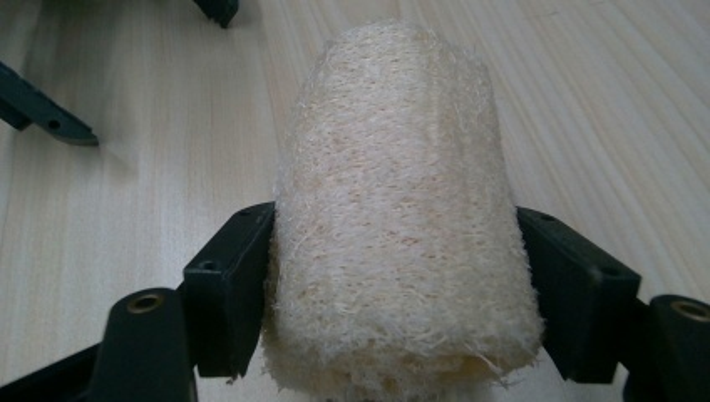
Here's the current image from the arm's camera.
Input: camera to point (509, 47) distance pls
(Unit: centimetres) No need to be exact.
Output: 17
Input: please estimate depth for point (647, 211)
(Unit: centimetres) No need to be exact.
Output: 14
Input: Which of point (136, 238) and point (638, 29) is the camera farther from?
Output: point (638, 29)
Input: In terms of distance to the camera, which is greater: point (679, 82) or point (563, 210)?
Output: point (679, 82)
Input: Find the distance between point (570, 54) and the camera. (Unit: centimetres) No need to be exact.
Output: 17
